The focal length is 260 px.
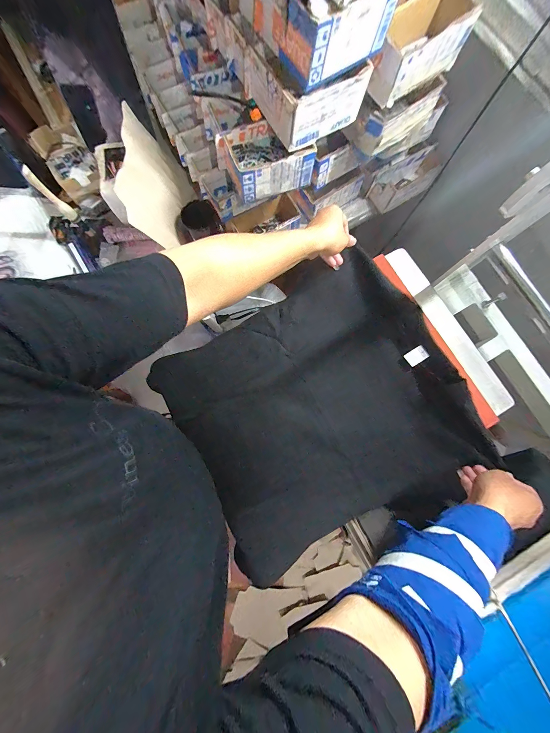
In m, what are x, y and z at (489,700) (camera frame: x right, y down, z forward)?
(0.266, 0.414, 0.325)

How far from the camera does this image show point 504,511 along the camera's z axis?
0.343 metres

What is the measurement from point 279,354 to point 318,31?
439 mm

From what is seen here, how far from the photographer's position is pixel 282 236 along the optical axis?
37.3cm

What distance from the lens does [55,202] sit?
0.584 m

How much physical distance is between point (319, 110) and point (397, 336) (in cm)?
40.4

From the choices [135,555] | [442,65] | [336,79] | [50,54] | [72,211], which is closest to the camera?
[135,555]

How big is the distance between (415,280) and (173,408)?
57.2 centimetres

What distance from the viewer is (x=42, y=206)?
2.361ft

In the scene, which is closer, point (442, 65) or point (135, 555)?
point (135, 555)

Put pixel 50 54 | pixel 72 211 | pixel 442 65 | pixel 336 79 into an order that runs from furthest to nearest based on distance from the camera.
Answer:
pixel 50 54 > pixel 72 211 > pixel 442 65 > pixel 336 79

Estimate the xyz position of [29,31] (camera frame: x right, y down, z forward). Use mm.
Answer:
(-674, -920, 720)

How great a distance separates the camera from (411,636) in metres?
0.226

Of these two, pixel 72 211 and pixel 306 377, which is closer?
pixel 306 377

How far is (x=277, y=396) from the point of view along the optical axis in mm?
502

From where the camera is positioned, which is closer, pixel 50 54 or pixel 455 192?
pixel 455 192

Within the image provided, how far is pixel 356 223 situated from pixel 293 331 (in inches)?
17.92

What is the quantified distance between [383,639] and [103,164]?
37.19 inches

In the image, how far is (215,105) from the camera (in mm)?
500

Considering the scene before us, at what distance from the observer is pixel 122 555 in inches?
8.12

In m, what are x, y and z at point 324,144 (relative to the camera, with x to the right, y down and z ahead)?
(0.126, -0.563, 0.665)

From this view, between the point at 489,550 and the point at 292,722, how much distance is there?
0.272 metres

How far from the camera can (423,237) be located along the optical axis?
0.739 metres
